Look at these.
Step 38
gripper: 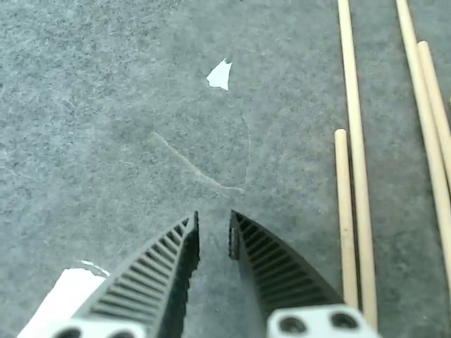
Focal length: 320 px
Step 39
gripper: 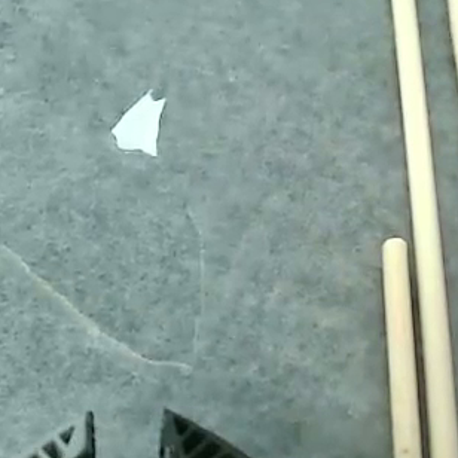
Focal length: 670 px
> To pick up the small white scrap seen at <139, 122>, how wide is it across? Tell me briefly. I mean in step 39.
Something like 1.1 cm.
